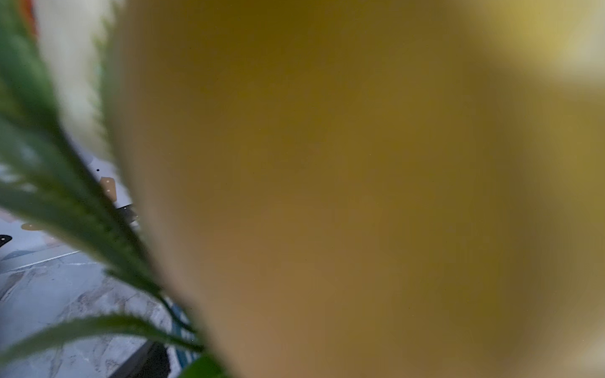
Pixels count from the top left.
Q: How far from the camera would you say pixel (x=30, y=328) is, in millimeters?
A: Looks like 280 mm.
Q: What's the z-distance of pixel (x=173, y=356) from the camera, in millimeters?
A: About 121 mm.
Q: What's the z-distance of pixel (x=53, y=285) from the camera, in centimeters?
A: Estimated at 32.0 cm.
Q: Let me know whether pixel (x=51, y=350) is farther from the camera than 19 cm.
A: yes
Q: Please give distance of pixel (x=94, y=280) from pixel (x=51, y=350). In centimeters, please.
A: Roughly 8.2 cm in a straight line.
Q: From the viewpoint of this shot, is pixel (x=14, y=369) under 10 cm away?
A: no
